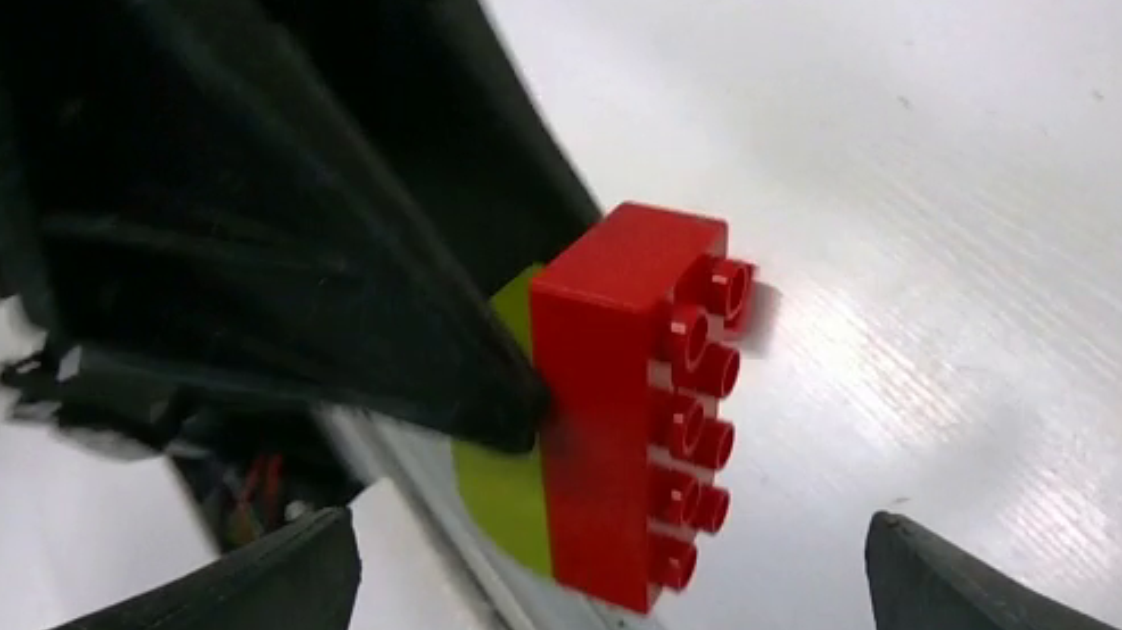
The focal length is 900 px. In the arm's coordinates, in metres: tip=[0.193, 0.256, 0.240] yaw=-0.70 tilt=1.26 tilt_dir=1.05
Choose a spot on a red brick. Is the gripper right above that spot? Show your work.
Red brick: pixel (624, 401)
Going straight down, the gripper lands at: (608, 531)
Offset right in the image ≈ 0.014 m
Offset up in the image ≈ 0.014 m
Image right, in the arm's axes = (cos(yaw), sin(yaw)) = (cos(-0.70), sin(-0.70)) = (0.765, -0.644)
Image up, in the arm's axes = (-sin(yaw), cos(yaw)) = (0.644, 0.765)
Move = offset right × image right + offset up × image up = 0.014 × (0.765, -0.644) + 0.014 × (0.644, 0.765) = (0.020, 0.002) m
New position = tip + move = (0.193, 0.256) + (0.020, 0.002) = (0.213, 0.258) m
Length of the move = √(0.020² + 0.002²) = 0.02010 m
Lined up (within 0.02 m)? 0.02010 ≥ 0.02, so no
